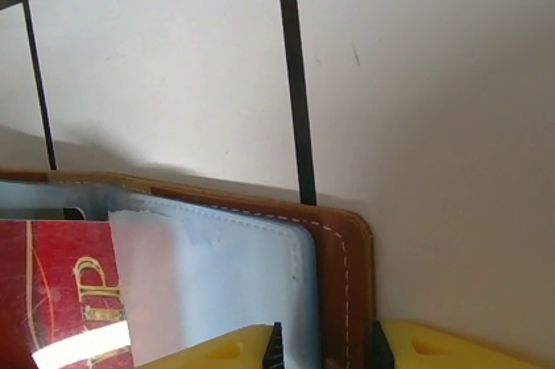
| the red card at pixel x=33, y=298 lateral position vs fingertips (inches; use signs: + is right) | -2.8 |
